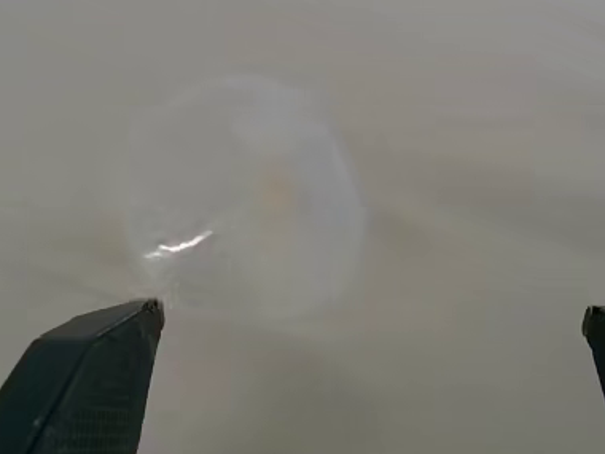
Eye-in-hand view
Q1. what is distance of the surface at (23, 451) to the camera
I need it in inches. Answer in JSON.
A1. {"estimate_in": 2.3}

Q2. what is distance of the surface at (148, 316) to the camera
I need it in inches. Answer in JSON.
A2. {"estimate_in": 3.8}

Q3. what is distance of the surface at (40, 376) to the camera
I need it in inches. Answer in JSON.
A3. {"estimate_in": 2.7}

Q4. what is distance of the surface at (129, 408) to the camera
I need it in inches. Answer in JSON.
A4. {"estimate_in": 3.4}

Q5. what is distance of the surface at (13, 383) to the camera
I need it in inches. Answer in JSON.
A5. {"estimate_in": 2.7}

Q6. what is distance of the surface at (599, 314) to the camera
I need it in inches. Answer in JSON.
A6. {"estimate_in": 3.7}

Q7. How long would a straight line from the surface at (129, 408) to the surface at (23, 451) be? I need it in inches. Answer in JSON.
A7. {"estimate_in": 1.0}

